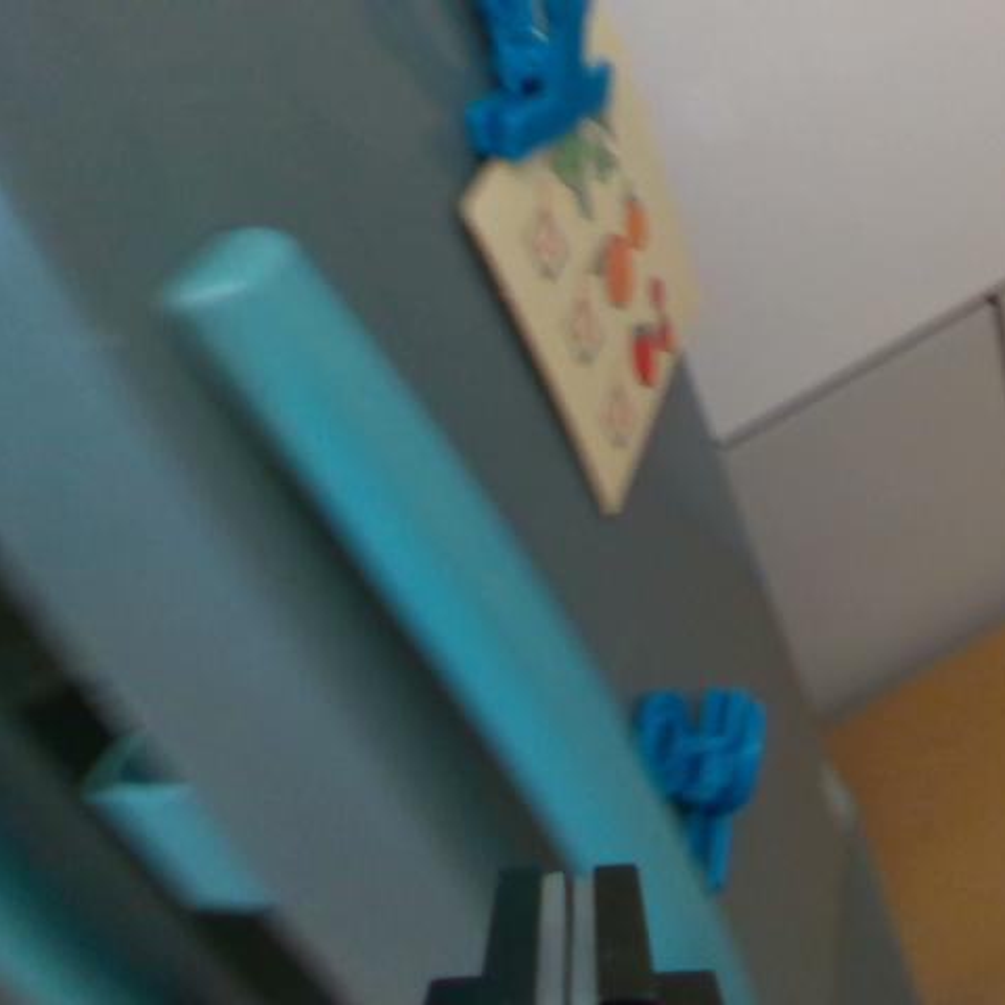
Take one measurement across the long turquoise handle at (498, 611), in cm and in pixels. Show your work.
True size ≈ 2.1 cm
Opposite edges: (430, 664), (540, 580)
Size in pixels = √((540 − 430)² + (664 − 580)²) = 138 px
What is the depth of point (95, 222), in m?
0.146
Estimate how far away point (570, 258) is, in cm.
26.2
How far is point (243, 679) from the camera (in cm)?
17.2
